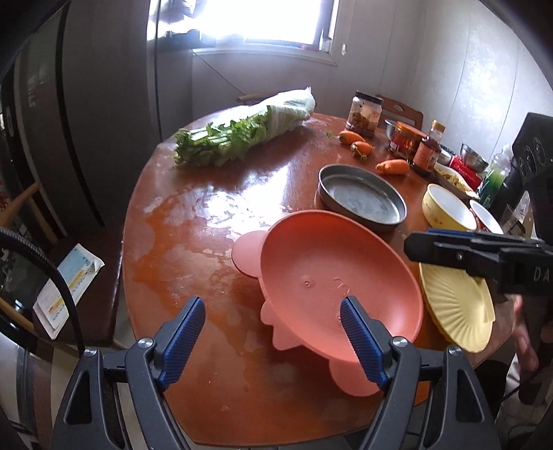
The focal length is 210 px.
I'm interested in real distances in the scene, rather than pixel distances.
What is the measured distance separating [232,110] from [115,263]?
0.60m

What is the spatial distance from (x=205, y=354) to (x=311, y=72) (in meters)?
1.50

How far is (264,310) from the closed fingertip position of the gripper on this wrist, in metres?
0.01

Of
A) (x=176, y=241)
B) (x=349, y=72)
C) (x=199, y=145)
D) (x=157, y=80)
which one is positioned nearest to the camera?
(x=176, y=241)

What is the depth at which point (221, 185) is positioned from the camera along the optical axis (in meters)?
0.27

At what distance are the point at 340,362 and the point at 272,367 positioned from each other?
0.161ft

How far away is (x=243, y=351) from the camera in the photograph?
0.14m

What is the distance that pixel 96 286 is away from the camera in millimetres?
441

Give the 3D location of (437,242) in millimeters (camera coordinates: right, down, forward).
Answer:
(96, 0, 99)

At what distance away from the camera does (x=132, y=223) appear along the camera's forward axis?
0.680ft

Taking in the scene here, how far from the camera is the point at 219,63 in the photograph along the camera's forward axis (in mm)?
925

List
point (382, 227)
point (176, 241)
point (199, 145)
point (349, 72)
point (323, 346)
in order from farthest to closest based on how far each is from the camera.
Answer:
point (349, 72), point (199, 145), point (382, 227), point (176, 241), point (323, 346)

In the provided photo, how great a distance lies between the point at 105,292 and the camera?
43.9cm

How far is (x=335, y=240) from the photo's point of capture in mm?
206

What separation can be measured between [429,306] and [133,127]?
3.193 feet

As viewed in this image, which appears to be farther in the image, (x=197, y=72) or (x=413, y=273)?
(x=197, y=72)

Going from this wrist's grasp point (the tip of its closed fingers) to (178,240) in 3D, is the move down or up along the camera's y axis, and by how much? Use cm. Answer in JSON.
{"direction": "up", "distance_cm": 3.7}

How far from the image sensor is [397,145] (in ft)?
1.51

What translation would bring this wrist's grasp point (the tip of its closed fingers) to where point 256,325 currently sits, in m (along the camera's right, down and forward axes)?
(-0.014, 0.030, 0.024)

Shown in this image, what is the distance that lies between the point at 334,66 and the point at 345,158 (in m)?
1.17

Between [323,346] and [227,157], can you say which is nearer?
[323,346]

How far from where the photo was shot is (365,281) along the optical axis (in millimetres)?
189

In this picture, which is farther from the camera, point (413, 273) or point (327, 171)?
point (327, 171)

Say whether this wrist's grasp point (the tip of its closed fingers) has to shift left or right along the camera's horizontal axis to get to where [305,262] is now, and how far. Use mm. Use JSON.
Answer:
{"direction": "right", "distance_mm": 28}

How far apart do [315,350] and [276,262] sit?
79mm

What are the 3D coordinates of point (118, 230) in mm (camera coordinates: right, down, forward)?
(-541, -40, 592)

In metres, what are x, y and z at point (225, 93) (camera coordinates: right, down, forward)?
(-0.314, -0.942, 1.081)
